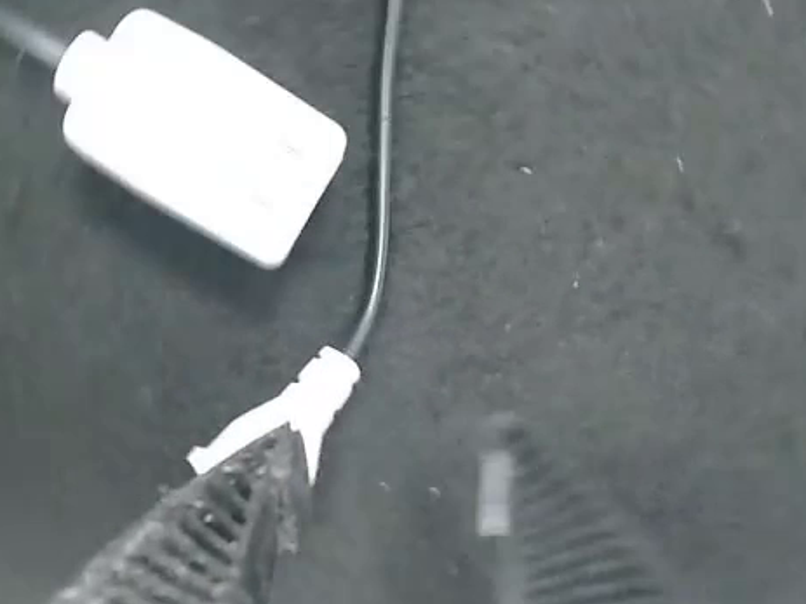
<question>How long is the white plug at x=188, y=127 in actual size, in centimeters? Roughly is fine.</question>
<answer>Around 6 centimeters long.</answer>
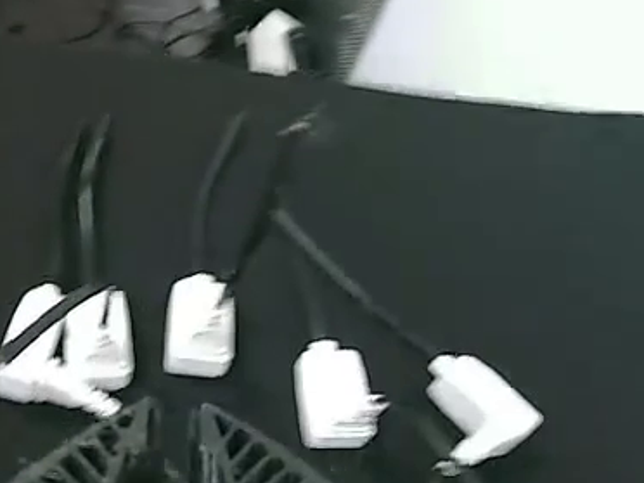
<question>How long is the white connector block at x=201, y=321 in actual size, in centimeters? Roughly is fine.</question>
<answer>Around 6 centimeters long.</answer>
